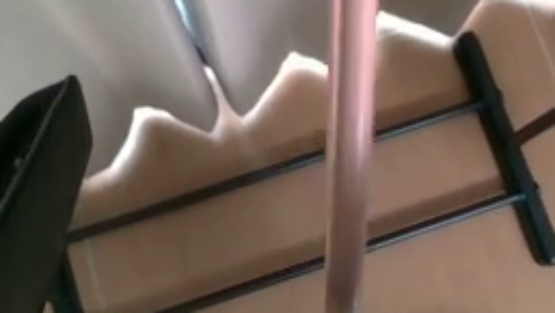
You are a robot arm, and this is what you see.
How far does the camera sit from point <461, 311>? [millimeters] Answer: Around 1126 millimeters.
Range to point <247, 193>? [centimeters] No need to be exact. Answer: Around 117 centimeters.
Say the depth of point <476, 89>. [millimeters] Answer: Around 1169 millimeters.
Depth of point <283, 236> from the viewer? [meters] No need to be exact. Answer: Around 1.15 meters.
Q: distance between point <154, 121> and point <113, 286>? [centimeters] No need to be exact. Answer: Around 27 centimeters.
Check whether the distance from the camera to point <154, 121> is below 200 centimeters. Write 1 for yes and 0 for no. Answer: 1
